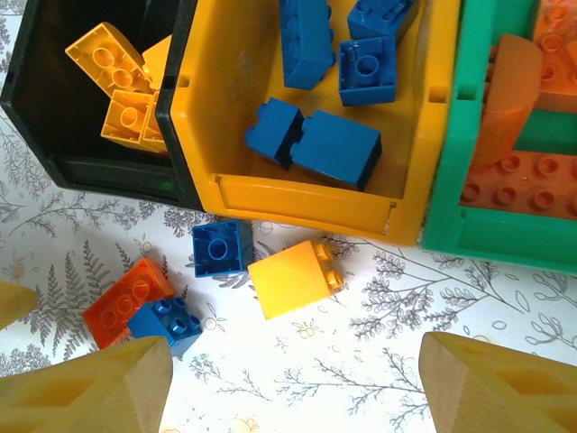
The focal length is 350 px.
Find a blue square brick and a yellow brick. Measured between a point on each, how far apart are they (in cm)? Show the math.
Blue square brick: pixel (221, 246), depth ≈ 21.9 cm
Yellow brick: pixel (290, 278), depth ≈ 18.8 cm
Offset across the image ≈ 4.5 cm
Depth offset = 21.9 - 18.8 = 3.1 cm
Total distance = sqrt(offset across the image^2 + depth offset^2) = sqrt(4.5^2 + 3.1^2) = 5.5 cm
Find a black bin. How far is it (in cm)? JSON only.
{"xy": [90, 170], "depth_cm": 22.5}
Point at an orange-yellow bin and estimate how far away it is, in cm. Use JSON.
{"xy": [297, 198], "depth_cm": 18.2}
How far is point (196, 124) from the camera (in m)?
0.17
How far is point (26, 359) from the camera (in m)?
0.27
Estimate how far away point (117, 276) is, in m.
0.26
